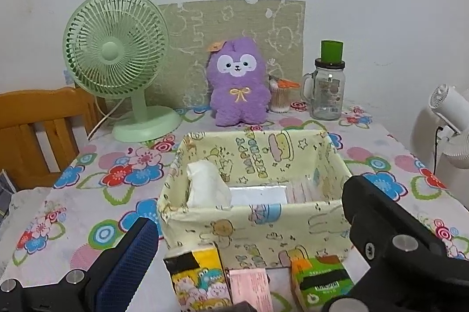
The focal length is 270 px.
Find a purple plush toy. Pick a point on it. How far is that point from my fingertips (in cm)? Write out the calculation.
Where the fingertips would meet: pixel (261, 215), depth ~ 13.1 cm
Purple plush toy: pixel (236, 72), depth ~ 59.4 cm
Forward = object depth - fingertip depth = 59.4 - 13.1 = 46.3 cm
Right of the fingertips ~ -5.8 cm
Down from the fingertips ~ -19.7 cm
Straight-line distance = sqrt(forward**2 + right**2 + down**2) = sqrt(46.3**2 + (-5.8)**2 + (-19.7)**2) = 50.6 cm
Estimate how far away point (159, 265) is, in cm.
28.0
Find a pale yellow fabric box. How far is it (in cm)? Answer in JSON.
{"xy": [260, 235], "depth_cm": 24.9}
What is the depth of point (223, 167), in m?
0.376
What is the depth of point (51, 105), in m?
0.603
